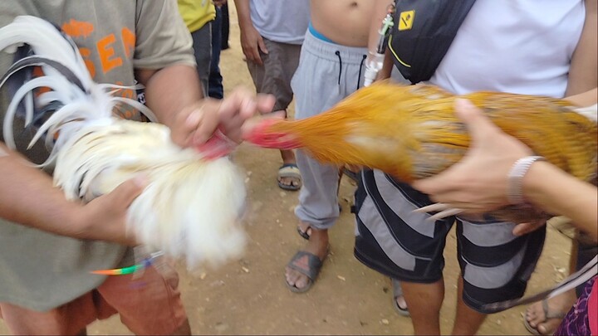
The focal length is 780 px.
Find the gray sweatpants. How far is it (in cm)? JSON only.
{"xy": [314, 99], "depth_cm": 336.3}
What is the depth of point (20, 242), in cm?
239.8
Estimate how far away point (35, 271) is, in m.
2.445
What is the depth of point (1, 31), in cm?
208.0
